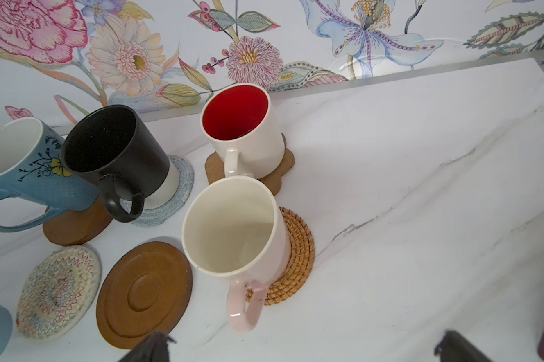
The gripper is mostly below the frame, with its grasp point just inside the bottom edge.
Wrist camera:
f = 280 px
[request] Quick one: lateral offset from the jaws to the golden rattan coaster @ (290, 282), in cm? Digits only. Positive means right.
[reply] -1.4
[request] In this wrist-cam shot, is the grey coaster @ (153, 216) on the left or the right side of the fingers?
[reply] left
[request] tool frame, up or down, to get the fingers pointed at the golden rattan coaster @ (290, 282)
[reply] down
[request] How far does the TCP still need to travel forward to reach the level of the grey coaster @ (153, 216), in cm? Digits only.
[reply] 24.8
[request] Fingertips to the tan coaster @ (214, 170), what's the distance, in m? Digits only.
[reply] 0.322
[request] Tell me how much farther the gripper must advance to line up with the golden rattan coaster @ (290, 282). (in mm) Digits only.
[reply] 161
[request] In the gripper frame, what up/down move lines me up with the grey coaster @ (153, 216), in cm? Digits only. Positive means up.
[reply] -9.9
